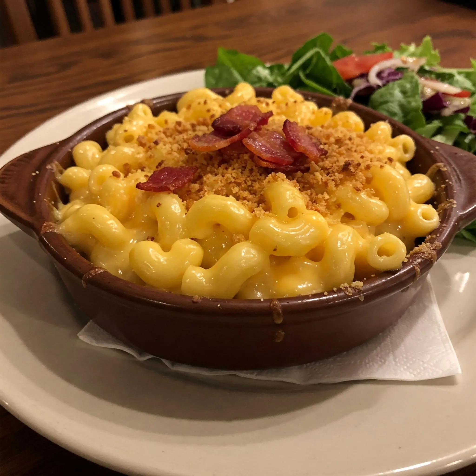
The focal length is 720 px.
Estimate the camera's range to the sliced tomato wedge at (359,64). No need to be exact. Depth: 414 millimeters.
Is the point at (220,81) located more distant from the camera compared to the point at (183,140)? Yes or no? Yes.
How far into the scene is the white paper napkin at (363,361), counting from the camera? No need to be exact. Depth: 270 millimeters.
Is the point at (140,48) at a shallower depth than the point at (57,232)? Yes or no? No.
